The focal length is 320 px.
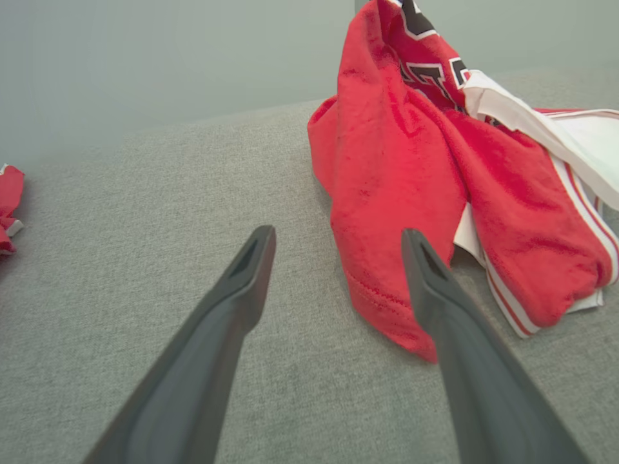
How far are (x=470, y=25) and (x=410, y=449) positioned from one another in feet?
2.702

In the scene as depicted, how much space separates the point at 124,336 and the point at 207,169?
15.0 centimetres

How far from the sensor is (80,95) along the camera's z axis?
0.632 metres

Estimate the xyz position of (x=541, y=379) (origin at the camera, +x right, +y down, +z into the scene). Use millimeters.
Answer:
(104, 66, 134)

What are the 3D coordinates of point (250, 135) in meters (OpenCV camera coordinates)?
(-0.058, -0.097, 0.313)

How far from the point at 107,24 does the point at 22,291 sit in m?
0.578

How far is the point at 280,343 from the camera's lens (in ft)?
0.520

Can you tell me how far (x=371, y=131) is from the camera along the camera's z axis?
16.6 cm

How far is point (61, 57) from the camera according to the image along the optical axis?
0.581 meters

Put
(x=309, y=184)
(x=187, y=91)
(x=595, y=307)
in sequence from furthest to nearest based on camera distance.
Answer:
(x=187, y=91)
(x=309, y=184)
(x=595, y=307)

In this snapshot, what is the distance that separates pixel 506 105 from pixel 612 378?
5.79 inches

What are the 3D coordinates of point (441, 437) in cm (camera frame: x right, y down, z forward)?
(5.4, 8.5, 12.6)

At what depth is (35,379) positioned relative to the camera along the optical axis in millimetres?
161

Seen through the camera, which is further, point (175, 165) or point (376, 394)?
point (175, 165)

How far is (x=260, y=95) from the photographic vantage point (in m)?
0.693

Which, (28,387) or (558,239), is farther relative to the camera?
(28,387)

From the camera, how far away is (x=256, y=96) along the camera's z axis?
27.25 inches

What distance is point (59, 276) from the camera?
0.677 feet

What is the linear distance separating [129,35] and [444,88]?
63.0cm

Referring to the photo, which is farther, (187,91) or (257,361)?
(187,91)

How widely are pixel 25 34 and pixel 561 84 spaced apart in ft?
2.781

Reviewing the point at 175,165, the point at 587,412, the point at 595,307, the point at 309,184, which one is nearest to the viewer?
the point at 587,412

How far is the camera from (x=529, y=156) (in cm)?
15.7
